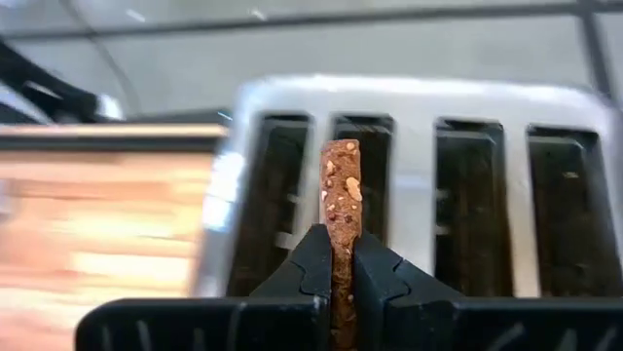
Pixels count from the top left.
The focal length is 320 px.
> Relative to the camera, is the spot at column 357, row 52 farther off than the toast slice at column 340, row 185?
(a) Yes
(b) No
(a)
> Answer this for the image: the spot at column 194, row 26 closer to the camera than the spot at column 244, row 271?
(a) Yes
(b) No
(b)
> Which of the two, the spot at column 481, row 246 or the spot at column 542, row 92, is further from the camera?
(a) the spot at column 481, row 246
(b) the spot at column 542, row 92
(b)
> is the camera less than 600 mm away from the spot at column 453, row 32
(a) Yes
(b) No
(b)
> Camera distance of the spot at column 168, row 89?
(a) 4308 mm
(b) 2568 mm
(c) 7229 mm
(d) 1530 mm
(d)
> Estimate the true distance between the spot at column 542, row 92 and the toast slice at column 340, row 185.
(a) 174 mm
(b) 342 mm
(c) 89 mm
(a)
